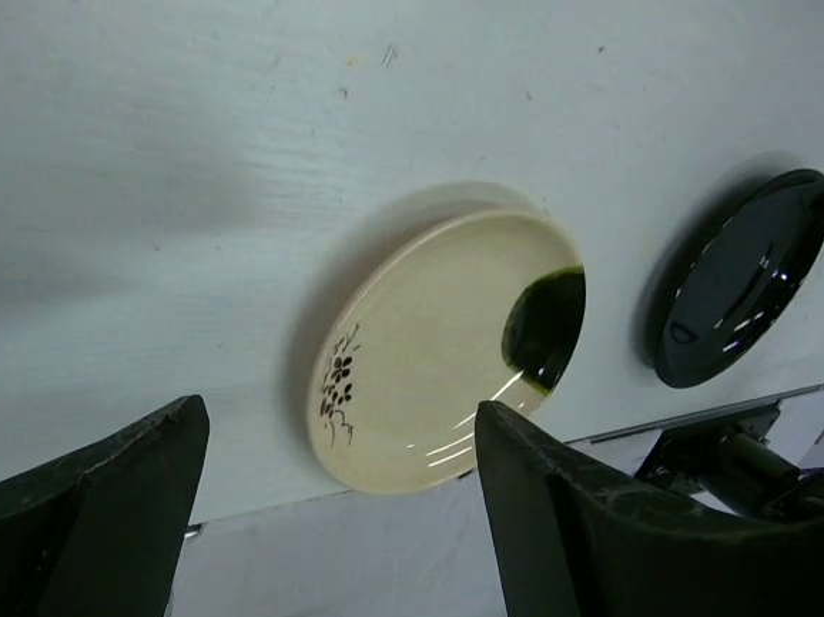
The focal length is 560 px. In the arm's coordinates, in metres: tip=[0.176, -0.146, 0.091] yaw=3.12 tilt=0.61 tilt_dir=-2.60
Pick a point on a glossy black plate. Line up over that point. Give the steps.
Glossy black plate: at (737, 278)
Where the gripper would land: (239, 294)
Offset right in the image: about 0.333 m
Offset up in the image: about -0.069 m (measured parallel to the ground, though from here the point appears above the landing spot)
Image right, in the arm's axes = (cos(yaw), sin(yaw)) = (cos(3.12), sin(3.12)) = (-1.000, 0.022)
Image up, in the arm's axes = (-sin(yaw), cos(yaw)) = (-0.022, -1.000)
Move = offset right * image right + offset up * image up = 0.333 * (-1.000, 0.022) + (-0.069) * (-0.022, -1.000) = (-0.331, 0.076) m
New position = tip + move = (0.176, -0.146) + (-0.331, 0.076) = (-0.155, -0.070) m
Distance to move = sqrt((-0.331)^2 + 0.076^2) = 0.340 m
Lined up before the move (within 0.02 m)? 0.340 >= 0.02, so no
